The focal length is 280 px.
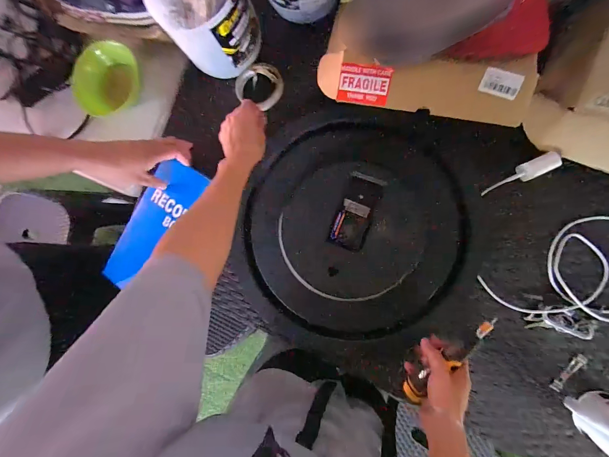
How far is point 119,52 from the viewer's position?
0.55 meters

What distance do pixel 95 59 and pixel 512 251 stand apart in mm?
842

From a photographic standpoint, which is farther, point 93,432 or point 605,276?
point 605,276

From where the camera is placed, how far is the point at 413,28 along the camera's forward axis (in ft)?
1.48

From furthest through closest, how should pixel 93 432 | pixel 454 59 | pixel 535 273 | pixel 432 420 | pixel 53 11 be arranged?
pixel 53 11 > pixel 535 273 > pixel 454 59 > pixel 432 420 > pixel 93 432

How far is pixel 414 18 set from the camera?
447mm

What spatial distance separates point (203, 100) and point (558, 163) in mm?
645

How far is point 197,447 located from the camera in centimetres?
21.9

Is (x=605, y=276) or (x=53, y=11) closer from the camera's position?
(x=605, y=276)

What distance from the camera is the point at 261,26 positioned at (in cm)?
52.4

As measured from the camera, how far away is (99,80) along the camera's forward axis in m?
0.56

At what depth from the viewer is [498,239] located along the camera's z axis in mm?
503

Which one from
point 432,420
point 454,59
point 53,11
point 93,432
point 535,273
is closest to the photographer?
point 93,432

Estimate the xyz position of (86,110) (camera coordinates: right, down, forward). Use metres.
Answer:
(-0.435, -0.235, 0.568)

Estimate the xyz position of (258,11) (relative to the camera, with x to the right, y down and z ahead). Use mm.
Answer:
(-82, -390, 512)

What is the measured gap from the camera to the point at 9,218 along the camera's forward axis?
2.982 feet

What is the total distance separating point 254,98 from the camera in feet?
1.85

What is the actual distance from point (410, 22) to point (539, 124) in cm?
26.3

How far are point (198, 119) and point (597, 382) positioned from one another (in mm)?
865

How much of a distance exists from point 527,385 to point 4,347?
94.0 cm

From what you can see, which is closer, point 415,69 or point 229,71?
point 415,69

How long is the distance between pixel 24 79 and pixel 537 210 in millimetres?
1048

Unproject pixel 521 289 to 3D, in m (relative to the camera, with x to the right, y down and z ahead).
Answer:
(0.376, 0.106, 0.492)
